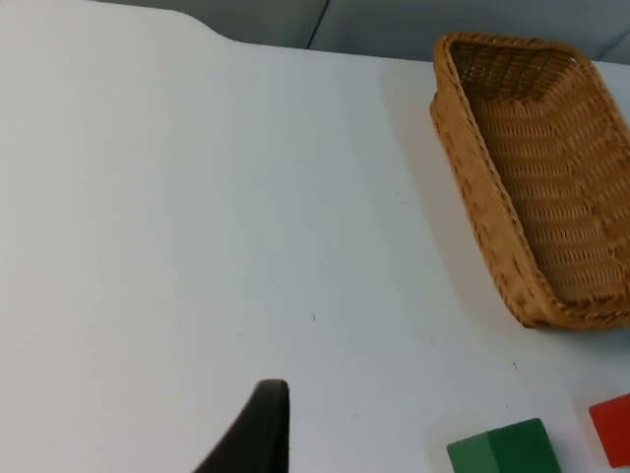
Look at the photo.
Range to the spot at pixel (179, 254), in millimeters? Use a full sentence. The spot at pixel (179, 254) sits 446mm from the camera.
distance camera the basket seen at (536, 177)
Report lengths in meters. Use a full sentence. The depth of the basket seen at (536, 177) is 0.614m.
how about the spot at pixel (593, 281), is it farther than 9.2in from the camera yes
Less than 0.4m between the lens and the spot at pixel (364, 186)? no
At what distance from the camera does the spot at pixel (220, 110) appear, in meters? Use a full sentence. The camera is separated from the spot at pixel (220, 110) by 0.525m.
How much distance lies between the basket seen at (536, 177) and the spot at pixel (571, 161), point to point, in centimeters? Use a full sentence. The spot at pixel (571, 161) lies at a distance from the basket seen at (536, 177) of about 5.2cm.
